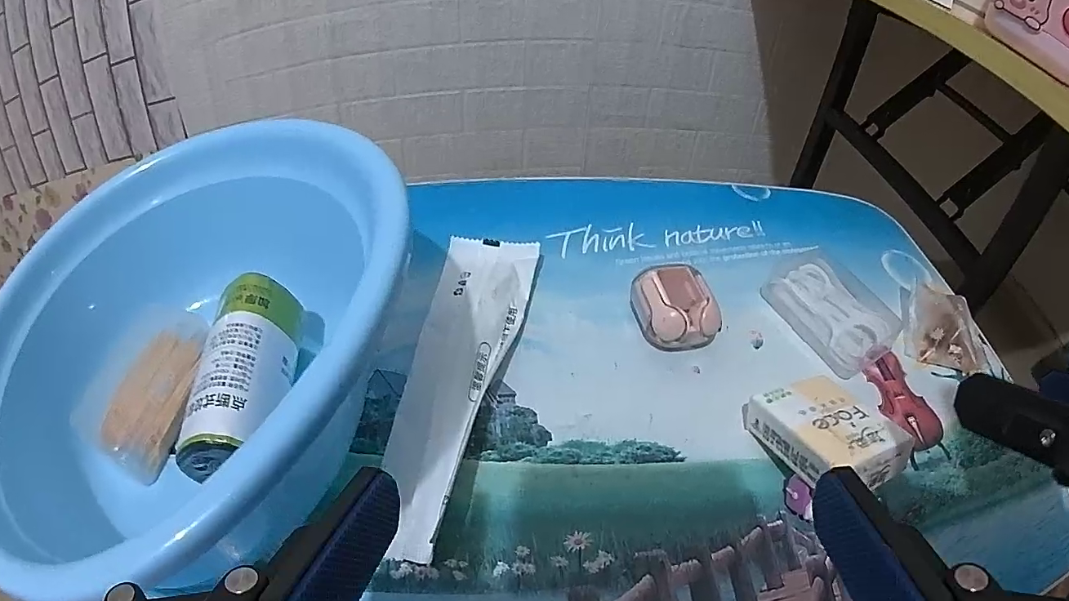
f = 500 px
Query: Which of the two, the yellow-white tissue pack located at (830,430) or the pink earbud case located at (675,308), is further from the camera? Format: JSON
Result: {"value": "pink earbud case"}
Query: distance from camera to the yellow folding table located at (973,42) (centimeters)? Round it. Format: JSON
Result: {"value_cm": 26}
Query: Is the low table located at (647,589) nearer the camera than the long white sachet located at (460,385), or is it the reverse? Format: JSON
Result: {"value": "low table"}
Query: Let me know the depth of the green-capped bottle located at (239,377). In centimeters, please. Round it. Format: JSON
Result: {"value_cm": 16}
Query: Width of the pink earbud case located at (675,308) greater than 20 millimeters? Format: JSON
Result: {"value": true}
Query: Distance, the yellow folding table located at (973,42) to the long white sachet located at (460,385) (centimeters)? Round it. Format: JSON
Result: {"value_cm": 43}
